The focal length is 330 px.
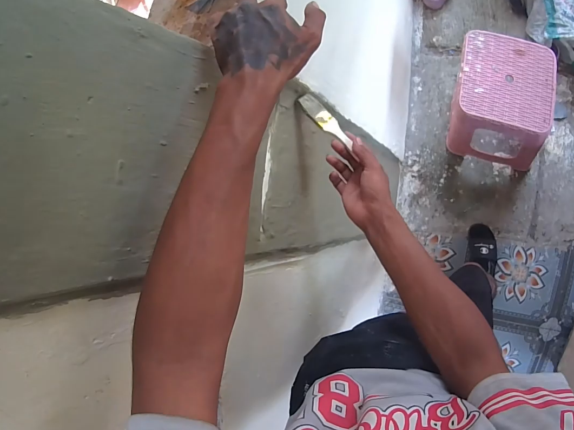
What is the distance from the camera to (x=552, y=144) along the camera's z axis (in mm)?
971

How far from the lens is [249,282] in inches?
20.18

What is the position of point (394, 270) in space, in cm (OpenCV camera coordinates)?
(14.4, 7.4, 42.6)

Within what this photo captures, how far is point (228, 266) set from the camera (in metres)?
0.254

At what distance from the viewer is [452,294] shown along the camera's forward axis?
0.374 metres

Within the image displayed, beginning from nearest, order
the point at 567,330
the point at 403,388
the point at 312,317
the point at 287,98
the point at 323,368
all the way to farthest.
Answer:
1. the point at 403,388
2. the point at 323,368
3. the point at 287,98
4. the point at 312,317
5. the point at 567,330

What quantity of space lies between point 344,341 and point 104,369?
31.5cm

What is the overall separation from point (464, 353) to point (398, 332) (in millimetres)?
129

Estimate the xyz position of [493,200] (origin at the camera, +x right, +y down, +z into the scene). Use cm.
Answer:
(78.7, -6.9, 110.5)

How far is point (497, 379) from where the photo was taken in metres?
0.265

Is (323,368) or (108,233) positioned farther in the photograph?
(323,368)

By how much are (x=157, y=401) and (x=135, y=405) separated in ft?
0.087

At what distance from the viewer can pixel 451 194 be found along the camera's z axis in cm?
119.5

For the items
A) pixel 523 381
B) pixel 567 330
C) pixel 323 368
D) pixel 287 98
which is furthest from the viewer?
pixel 567 330

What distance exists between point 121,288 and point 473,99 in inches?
34.82

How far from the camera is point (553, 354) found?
950 mm

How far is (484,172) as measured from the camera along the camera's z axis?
1132 millimetres

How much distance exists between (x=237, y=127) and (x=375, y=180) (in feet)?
0.846

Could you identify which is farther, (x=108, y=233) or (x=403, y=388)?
(x=403, y=388)

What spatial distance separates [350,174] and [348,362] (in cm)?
29.4

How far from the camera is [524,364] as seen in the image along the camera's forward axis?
3.367 ft

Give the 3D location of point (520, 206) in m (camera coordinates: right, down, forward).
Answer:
(0.891, -0.052, 1.052)
